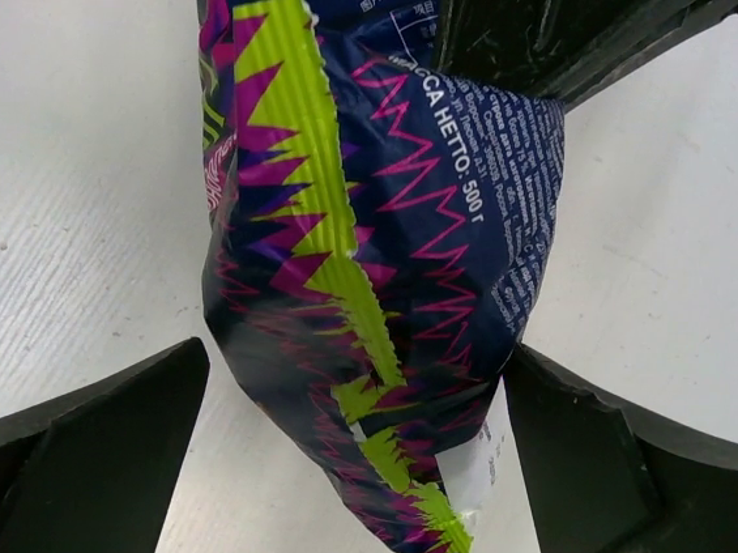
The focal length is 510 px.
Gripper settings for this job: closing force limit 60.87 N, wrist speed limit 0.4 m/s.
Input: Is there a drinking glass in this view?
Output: No, there is no drinking glass in view.
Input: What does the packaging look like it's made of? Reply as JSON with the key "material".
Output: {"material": "thin, shiny plastic film"}
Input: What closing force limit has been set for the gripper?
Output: The closing force limit is set to 60.87 N.
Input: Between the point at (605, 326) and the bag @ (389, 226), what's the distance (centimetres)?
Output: 31.3cm.
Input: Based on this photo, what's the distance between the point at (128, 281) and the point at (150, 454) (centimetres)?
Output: 17.2cm.
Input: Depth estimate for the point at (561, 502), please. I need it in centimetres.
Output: 10.7cm.
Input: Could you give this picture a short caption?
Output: Colourful packet between black gripper fingers
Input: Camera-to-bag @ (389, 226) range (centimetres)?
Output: 9.5cm.
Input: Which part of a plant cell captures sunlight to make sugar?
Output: The chloroplast
